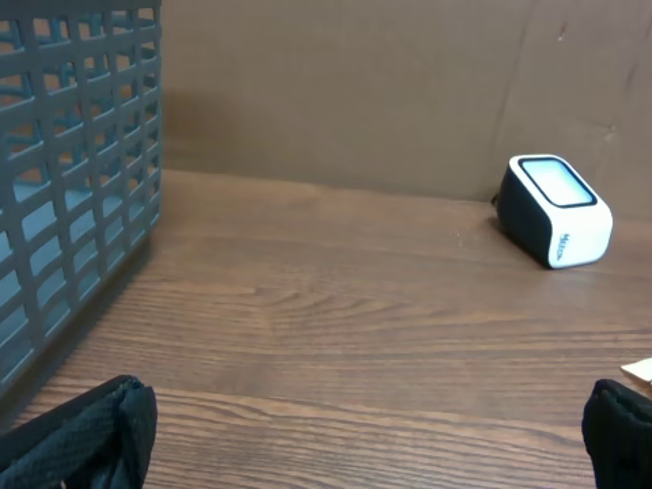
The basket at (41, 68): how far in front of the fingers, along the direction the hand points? 16.1 centimetres from the fingertips.
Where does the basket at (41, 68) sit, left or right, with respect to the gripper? Hmm, left.
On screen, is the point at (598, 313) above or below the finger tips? In the picture, the point at (598, 313) is above the finger tips.
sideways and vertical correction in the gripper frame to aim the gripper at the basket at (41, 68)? It's 15.7 centimetres to the left and 5.6 centimetres up.
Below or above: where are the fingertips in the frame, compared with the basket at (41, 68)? The fingertips appear below the basket at (41, 68) in the frame.
